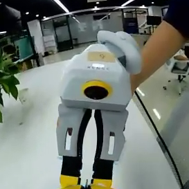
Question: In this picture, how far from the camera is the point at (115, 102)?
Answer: 0.157 m.

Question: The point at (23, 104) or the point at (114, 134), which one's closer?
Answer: The point at (114, 134).

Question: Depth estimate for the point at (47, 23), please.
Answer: 5.623 m.

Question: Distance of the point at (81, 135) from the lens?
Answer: 0.166 m.

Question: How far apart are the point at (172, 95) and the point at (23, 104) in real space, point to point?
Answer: 2.184 m.

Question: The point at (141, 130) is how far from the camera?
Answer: 0.430 m.

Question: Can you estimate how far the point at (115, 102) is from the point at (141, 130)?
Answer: 0.316 m.

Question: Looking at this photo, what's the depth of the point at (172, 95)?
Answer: 2.149 m.

